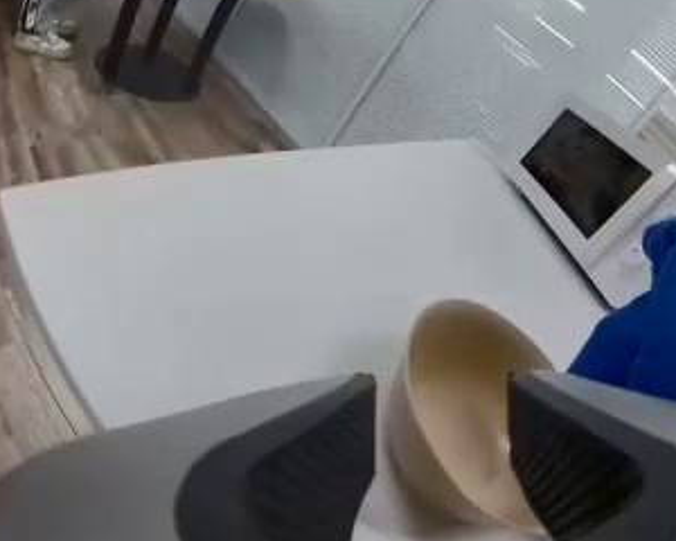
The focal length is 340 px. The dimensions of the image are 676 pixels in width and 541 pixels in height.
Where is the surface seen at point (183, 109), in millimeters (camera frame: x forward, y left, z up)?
(1400, 715, 680)

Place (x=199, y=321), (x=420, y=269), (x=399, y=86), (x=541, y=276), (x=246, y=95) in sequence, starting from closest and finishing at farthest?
(x=199, y=321) < (x=420, y=269) < (x=541, y=276) < (x=399, y=86) < (x=246, y=95)

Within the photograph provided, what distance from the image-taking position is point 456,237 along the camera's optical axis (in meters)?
0.360

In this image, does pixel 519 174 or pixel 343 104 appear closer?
pixel 519 174

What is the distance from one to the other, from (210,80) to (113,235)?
1866 millimetres

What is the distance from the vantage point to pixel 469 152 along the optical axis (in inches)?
26.36

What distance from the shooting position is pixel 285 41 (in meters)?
1.613

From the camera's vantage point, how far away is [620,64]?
2.888ft

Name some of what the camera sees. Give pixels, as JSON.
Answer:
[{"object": "bowl", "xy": [463, 400]}]

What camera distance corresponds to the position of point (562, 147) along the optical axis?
0.553 m

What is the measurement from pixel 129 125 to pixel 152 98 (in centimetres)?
20.5

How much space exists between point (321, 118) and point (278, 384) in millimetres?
1710

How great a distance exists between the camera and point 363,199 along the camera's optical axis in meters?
0.318

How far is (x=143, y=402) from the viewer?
0.456ft

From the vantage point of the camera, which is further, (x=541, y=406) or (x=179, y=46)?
(x=179, y=46)

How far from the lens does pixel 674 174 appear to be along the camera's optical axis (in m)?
0.345

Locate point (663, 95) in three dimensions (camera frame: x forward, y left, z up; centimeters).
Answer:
(83.1, -127.5, 67.0)

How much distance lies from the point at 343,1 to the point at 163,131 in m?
1.051
